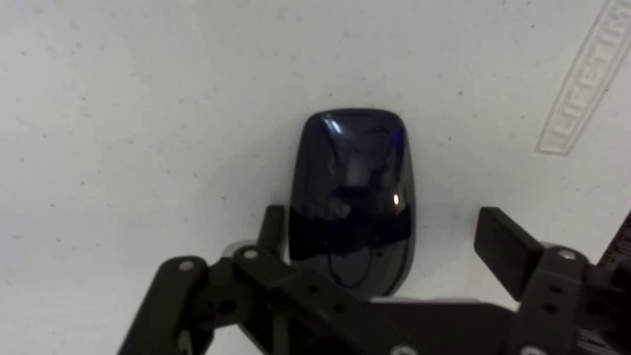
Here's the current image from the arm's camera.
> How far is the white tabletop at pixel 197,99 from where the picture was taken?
139 millimetres.
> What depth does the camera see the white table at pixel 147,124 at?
141 millimetres.
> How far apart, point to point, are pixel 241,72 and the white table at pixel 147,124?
42 millimetres.
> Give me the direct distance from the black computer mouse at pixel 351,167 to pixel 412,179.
29 millimetres.
